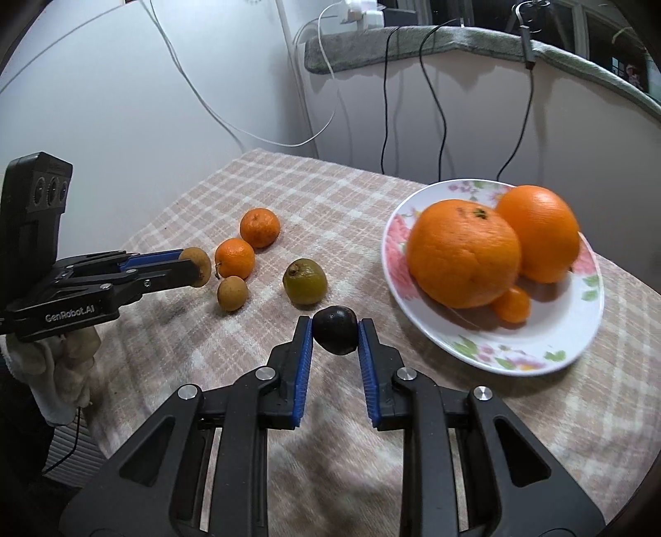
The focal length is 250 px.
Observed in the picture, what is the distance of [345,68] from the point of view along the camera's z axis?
14.67 inches

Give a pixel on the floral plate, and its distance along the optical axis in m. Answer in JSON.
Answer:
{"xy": [533, 355], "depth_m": 0.099}

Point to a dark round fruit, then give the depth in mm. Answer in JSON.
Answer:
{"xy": [334, 329], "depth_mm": 112}

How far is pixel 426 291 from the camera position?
0.135m

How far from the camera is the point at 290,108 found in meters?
0.486

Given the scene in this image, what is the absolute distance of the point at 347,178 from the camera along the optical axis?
0.296 metres

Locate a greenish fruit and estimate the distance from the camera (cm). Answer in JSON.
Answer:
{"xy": [304, 281], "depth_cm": 17.1}

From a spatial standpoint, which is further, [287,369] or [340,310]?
[340,310]

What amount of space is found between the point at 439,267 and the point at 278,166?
0.317 metres

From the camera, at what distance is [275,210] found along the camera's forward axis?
0.913ft

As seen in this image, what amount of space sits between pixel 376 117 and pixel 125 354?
1.728ft

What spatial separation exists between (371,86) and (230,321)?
44.1 centimetres

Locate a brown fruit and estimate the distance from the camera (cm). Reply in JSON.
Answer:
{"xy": [199, 264], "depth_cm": 16.4}

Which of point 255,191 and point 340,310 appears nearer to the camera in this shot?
point 340,310

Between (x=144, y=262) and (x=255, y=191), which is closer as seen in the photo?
(x=144, y=262)

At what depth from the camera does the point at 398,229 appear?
0.592 feet

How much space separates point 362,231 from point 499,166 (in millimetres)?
297

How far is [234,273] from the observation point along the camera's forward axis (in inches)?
7.93

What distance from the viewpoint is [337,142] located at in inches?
20.96

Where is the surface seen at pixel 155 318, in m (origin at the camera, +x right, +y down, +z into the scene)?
(-0.171, 0.056, 0.196)

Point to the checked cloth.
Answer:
(558, 405)

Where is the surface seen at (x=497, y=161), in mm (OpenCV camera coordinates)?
(270, -162, 328)
